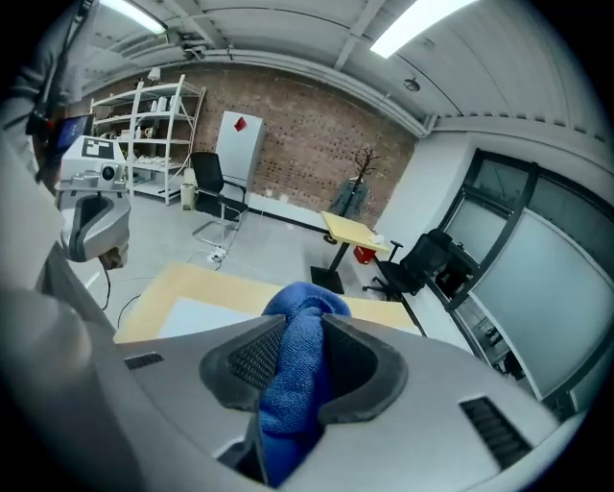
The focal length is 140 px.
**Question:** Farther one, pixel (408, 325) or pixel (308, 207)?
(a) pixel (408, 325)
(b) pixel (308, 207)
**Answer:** b

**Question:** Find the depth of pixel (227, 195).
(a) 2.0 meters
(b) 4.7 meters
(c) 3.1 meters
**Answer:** a

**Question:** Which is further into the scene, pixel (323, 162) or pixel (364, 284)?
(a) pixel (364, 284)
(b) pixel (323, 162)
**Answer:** b

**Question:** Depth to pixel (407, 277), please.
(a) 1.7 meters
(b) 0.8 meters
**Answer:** a

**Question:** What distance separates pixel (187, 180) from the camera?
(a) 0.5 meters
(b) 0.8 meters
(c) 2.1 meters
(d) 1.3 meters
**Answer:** c

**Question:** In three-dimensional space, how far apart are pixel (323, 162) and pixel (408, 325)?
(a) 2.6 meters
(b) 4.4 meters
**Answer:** a

